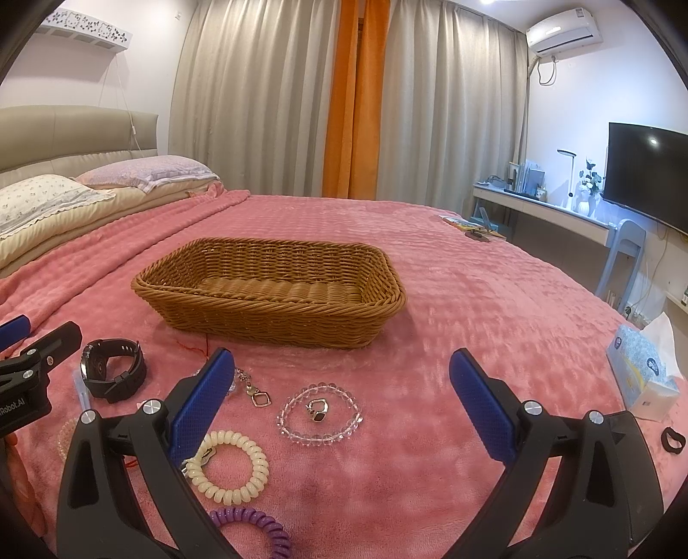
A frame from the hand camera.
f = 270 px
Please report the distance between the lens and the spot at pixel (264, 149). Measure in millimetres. The depth is 1792 millimeters.
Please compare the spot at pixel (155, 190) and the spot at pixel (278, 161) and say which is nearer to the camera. The spot at pixel (155, 190) is closest.
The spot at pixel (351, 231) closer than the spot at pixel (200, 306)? No.
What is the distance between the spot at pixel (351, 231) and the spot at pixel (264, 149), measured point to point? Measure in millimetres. Around 1522 millimeters, point to point.
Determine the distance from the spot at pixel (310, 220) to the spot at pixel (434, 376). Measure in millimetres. My estimate is 669 millimeters.
